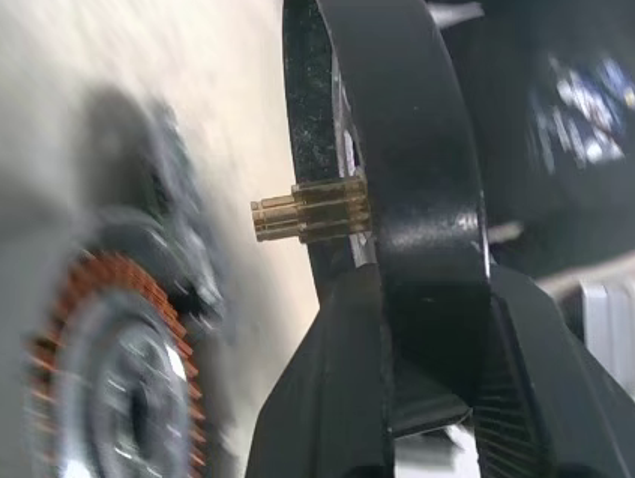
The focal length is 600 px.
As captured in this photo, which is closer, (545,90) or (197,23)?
(197,23)

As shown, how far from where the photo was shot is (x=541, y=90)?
847 mm

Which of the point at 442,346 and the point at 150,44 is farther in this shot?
the point at 150,44

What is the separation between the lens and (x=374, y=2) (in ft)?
0.278

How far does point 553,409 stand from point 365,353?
0.85 inches

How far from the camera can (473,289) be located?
0.073m

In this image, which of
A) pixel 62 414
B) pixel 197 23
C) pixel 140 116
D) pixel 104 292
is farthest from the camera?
pixel 197 23

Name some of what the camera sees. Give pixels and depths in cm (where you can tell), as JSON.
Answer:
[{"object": "rotor", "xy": [380, 92], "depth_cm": 7.6}, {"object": "dark shirt", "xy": [583, 105], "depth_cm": 84.4}, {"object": "housing", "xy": [122, 421]}]

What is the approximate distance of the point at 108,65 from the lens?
0.708ft

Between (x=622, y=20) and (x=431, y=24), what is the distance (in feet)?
3.021

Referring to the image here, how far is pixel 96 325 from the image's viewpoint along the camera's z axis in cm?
13.6

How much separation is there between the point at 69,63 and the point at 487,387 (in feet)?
0.557

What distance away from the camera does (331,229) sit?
10.3 centimetres

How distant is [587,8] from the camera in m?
0.841

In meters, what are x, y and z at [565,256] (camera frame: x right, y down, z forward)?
(0.376, 0.028, 0.877)

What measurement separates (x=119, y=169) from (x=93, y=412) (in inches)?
4.08

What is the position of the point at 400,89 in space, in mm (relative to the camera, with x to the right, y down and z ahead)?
(11, -19, 76)

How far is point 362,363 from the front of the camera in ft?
0.226
